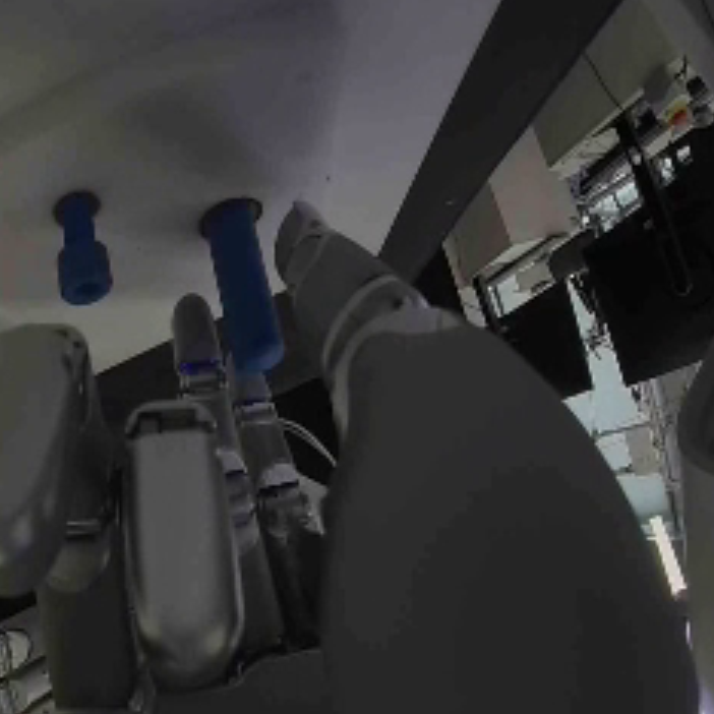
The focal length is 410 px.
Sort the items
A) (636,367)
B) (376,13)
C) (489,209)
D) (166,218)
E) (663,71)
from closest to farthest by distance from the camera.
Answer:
(376,13)
(166,218)
(663,71)
(636,367)
(489,209)

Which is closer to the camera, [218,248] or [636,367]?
[218,248]

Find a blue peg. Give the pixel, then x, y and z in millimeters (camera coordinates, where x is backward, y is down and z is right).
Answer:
(245, 279), at (-119, -19, -33)

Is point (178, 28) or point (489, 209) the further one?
point (489, 209)

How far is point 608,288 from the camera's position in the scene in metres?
1.030

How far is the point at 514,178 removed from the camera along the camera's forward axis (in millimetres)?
1275

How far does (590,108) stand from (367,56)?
3.114 ft

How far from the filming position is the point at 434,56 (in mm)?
113

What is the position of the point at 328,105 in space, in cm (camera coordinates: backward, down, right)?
(-10.9, -5.7, -0.8)

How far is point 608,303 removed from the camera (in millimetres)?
1032

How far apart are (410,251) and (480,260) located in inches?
46.52

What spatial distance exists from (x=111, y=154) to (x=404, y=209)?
0.158 metres

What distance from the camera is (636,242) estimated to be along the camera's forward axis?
933 mm

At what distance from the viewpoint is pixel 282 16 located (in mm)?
79

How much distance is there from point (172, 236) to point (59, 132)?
57 millimetres

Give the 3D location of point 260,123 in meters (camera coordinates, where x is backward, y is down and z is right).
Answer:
(-0.101, -0.049, -0.025)

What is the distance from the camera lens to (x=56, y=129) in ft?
0.223

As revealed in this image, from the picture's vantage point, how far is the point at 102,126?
0.245ft
